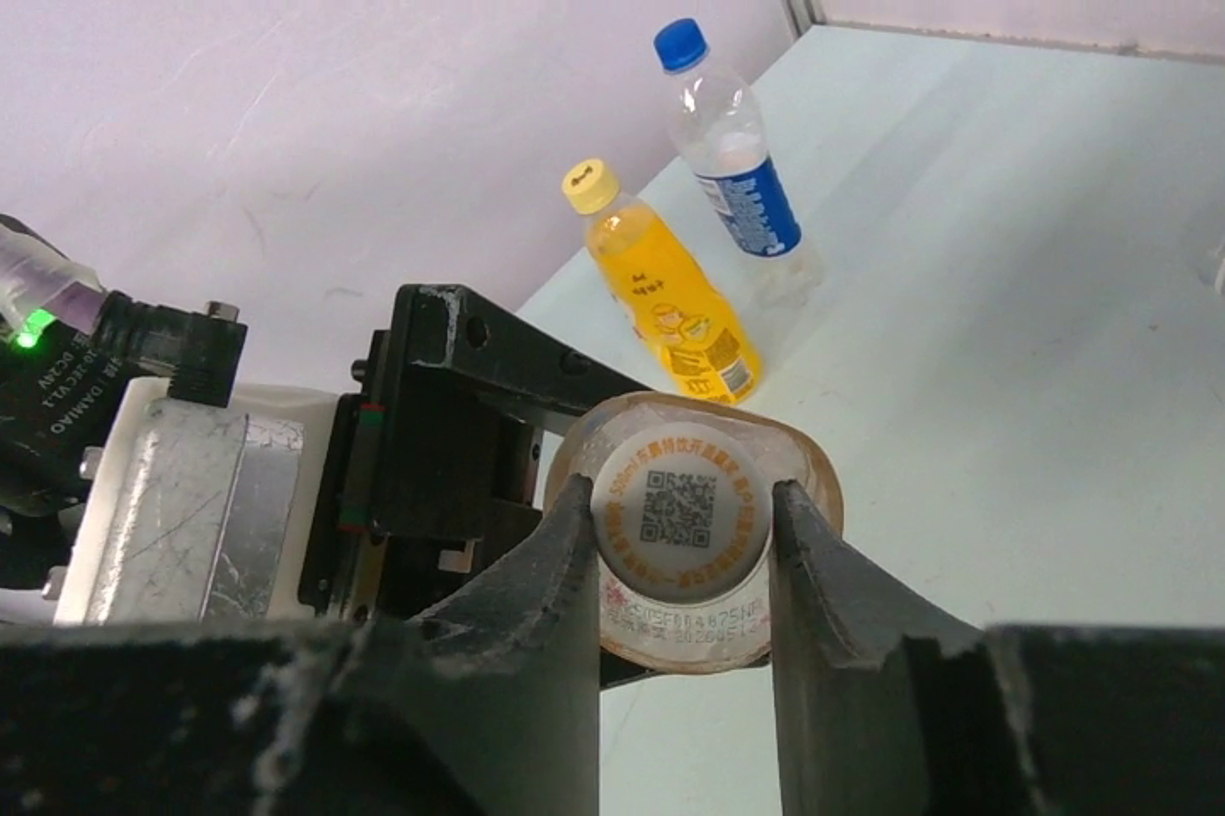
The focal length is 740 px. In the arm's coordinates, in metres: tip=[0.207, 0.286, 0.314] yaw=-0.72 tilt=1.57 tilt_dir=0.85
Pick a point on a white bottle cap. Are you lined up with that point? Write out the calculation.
White bottle cap: pixel (681, 485)
Spot straight below the gripper: (954, 794)
Error right in the image ≈ 0.010 m, ignoring height (the point only appears left of the landing spot because of the viewpoint)
Error up in the image ≈ -0.015 m, ignoring height (the point only appears above the landing spot because of the viewpoint)
Image right, in the arm's axes = (cos(yaw), sin(yaw)) = (cos(-0.72), sin(-0.72)) = (0.752, -0.659)
Image up, in the arm's axes = (-sin(yaw), cos(yaw)) = (0.659, 0.752)
Move = error right × image right + error up × image up = 0.010 × (0.752, -0.659) + (-0.015) × (0.659, 0.752) = (-0.002, -0.018) m
Target = tip + move = (0.207, 0.286) + (-0.002, -0.018) = (0.205, 0.268) m
Distance to move = √((-0.002)² + (-0.018)²) = 0.018 m
Lined up (within 0.02 m)? 0.018 < 0.02, so yes
